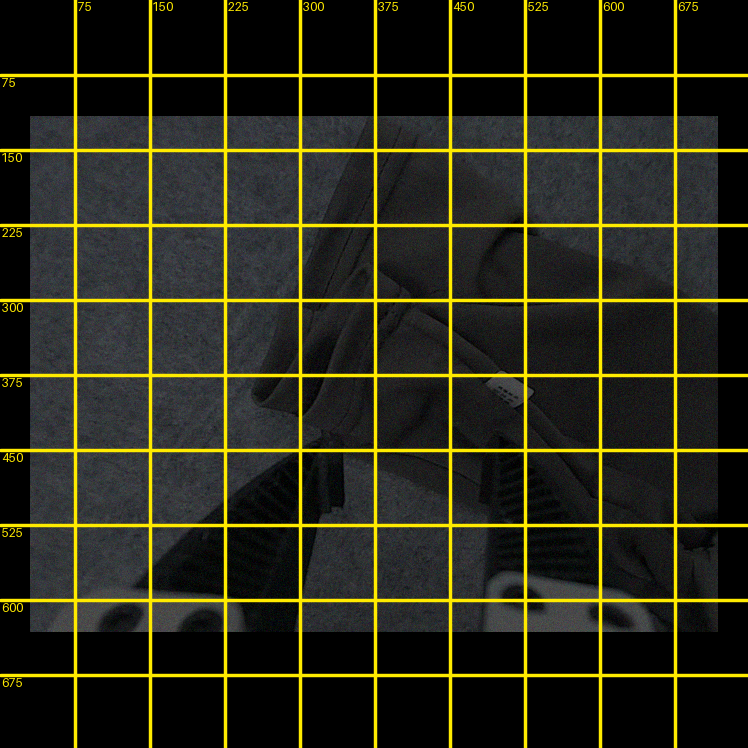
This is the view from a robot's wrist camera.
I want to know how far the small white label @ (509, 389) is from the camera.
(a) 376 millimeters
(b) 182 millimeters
b
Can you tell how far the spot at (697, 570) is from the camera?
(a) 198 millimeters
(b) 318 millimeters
a
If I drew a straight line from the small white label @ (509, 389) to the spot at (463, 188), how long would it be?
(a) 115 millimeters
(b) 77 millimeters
b
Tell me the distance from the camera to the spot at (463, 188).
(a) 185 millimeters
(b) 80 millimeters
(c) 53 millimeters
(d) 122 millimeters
a
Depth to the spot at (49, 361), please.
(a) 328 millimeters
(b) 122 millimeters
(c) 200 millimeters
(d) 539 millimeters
c
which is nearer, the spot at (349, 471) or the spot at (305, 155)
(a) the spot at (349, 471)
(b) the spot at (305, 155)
b
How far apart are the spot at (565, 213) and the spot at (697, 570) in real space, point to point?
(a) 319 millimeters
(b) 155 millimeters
b
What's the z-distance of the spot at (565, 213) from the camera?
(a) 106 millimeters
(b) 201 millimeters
b
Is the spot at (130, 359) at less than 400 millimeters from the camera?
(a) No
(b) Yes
b
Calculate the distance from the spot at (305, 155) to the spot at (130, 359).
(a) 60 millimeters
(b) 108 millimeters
b
